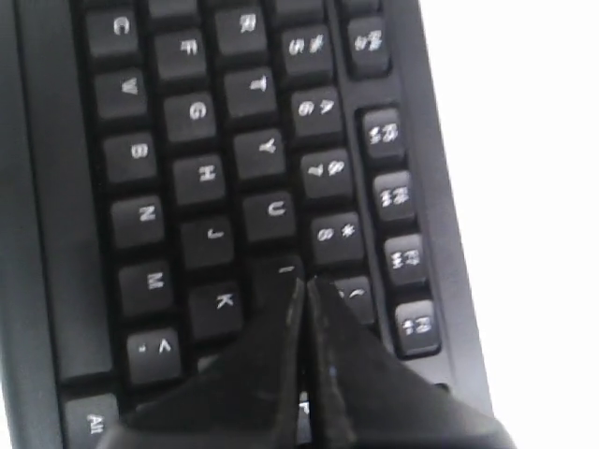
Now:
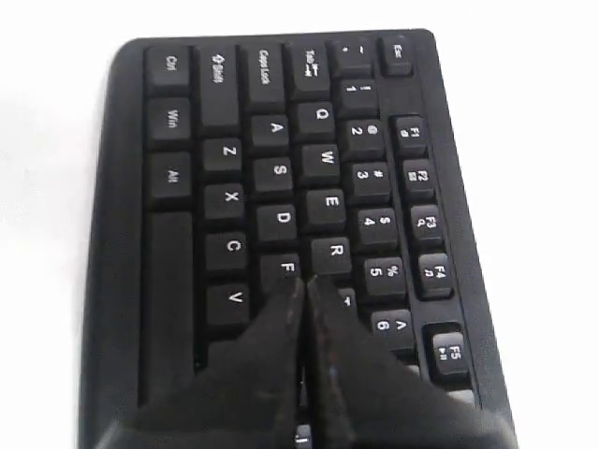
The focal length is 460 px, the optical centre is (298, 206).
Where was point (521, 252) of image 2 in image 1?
[480, 30]
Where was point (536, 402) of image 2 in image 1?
[490, 195]
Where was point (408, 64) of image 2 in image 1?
out of view
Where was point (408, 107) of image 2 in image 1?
out of view
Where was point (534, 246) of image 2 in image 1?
[496, 23]
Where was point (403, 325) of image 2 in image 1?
[326, 107]
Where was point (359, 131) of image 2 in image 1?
out of view
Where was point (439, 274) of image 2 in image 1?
[369, 47]
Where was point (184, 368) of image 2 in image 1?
[76, 167]
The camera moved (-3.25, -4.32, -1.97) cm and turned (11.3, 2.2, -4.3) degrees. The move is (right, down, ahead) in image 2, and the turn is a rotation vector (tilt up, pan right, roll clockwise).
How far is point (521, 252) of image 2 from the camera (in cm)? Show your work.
Match in image 1: (480, 30)
Lens distortion: small
With the camera's turn undone = (480, 30) rotated by (-11.3, -2.2, 4.3) degrees = (460, 142)
Disparity in y = 142 − 252 = -110 px
Pixels from centre = 142 − 206 = -64 px
Depth = (focal length × move down − pixels from centre × move ahead) ÷ disparity = (460 × (-4.32) − (-64) × (-1.97)) ÷ (-110) = (-1987.2 − 126.08) ÷ (-110) = -2113.28 ÷ (-110) = 19.2 cm
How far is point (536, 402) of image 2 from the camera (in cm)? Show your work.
Match in image 1: (490, 195)
Lens distortion: small
With the camera's turn undone = (490, 195) rotated by (-11.3, -2.2, 4.3) degrees = (470, 300)
Disparity in y = 300 − 402 = -102 px
Pixels from centre = 300 − 206 = 94 px
Depth = (focal length × move down − pixels from centre × move ahead) ÷ disparity = (460 × (-4.32) − 94 × (-1.97)) ÷ (-102) = (-1987.2 − (-185.18)) ÷ (-102) = -1802.02 ÷ (-102) = 17.7 cm
